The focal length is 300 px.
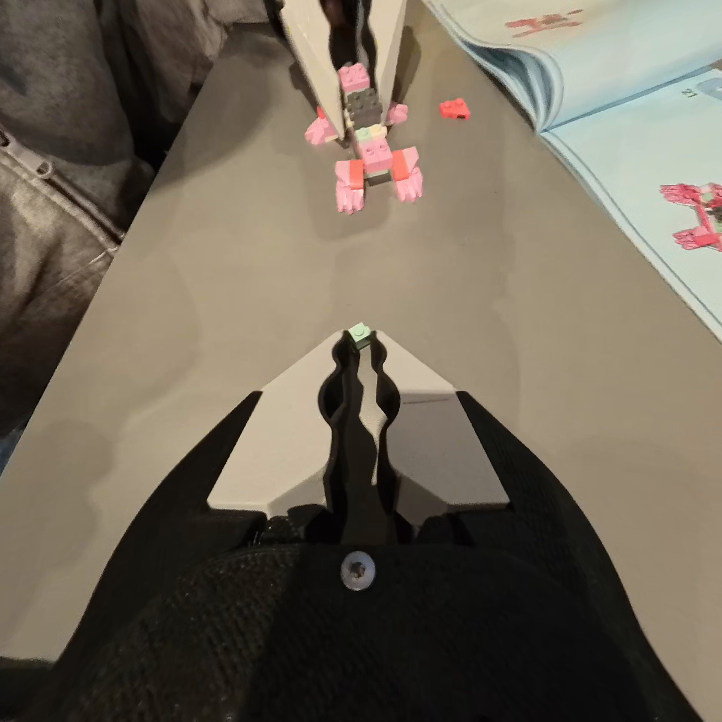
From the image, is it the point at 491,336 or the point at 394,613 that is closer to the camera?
the point at 394,613

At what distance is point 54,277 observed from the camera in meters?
0.194

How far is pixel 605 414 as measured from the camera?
13.8 cm

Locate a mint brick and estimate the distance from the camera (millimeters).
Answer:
[360,337], 152 millimeters

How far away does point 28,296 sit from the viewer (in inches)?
7.44

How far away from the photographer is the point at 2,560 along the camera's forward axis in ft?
0.446

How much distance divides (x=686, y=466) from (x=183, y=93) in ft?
1.537

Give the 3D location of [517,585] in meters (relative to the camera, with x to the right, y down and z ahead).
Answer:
(0.025, 0.036, 0.048)

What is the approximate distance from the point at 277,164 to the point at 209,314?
11.4 centimetres

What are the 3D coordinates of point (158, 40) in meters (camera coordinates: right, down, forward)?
(-0.174, -0.276, 0.261)

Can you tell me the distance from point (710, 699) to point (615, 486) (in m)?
0.070

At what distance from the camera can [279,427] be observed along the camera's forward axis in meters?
0.083

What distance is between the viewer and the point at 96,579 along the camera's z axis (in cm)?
13.1

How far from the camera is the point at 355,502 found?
134mm

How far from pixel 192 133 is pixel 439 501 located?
0.927 ft

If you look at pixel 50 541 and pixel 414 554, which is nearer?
pixel 414 554

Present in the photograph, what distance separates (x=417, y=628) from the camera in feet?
0.144

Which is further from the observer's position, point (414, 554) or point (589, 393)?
point (589, 393)
